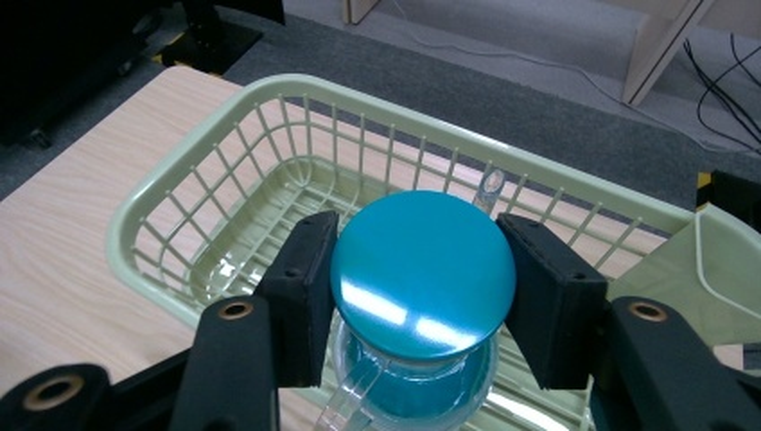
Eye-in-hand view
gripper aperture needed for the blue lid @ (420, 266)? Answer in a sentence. The physical width of the blue lid @ (420, 266) comes out to 38 millimeters.
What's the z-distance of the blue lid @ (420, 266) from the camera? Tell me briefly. The scene depth at the blue lid @ (420, 266) is 81 millimeters.
